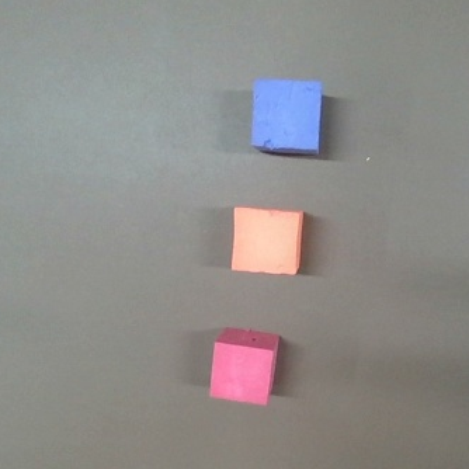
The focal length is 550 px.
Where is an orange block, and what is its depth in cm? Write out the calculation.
Pixel: (267, 240)
Endpoints: (233, 238), (303, 243)
Apparent span = √((303 - 233)² + (243 - 238)²) = 70 px
Physical span ≈ 6.6 cm
Distance from the camera = focal length × physical span / apparent span = 550 × 6.6 / 70 = 51.9 cm
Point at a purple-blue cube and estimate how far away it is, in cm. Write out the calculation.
Pixel: (287, 114)
Endpoints: (285, 153), (288, 79)
Apparent span = √((288 - 285)² + (153 - 79)²) = 74 px
Physical span ≈ 6.4 cm
Distance from the camera = focal length × physical span / apparent span = 550 × 6.4 / 74 = 47.6 cm
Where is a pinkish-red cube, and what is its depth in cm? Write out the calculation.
Pixel: (243, 367)
Endpoints: (238, 402), (248, 330)
Apparent span = √((248 - 238)² + (402 - 330)²) = 73 px
Physical span ≈ 7.9 cm
Distance from the camera = focal length × physical span / apparent span = 550 × 7.9 / 73 = 59.5 cm
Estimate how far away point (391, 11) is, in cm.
51.6
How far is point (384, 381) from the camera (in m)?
0.598
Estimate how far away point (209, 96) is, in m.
0.546
